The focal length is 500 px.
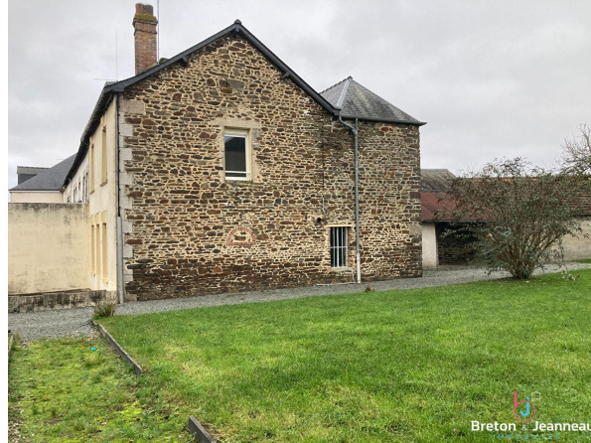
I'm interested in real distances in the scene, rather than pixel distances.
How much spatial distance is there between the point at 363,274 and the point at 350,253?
2.74 ft

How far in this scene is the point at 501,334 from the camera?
6662 millimetres

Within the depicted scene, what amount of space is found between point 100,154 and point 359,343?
474 inches

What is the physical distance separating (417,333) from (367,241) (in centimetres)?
907

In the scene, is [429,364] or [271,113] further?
[271,113]

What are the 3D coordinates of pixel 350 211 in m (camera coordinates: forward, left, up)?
(15.72, -1.73, 0.33)

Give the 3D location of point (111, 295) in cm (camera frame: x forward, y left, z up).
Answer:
(1247, 458, -184)

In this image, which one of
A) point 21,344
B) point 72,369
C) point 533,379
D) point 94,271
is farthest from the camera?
point 94,271

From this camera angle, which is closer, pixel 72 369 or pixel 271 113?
pixel 72 369

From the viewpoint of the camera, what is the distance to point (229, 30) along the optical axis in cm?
1403

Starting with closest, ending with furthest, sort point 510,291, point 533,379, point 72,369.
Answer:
point 533,379
point 72,369
point 510,291

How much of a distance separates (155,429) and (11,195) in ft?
113

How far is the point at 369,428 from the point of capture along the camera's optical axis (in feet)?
12.3

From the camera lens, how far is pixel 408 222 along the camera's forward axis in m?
16.6

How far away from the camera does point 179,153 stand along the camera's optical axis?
13.4 meters

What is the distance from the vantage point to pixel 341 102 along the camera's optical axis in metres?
16.3

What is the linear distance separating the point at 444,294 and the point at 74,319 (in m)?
8.22

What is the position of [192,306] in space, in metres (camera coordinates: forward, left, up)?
(11.56, 2.39, -1.97)

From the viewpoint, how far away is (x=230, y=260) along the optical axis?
1402 centimetres

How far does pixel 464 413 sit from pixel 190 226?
10.5 m

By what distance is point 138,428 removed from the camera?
4294mm

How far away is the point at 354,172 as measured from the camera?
15.8 m

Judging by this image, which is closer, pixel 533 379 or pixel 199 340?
pixel 533 379
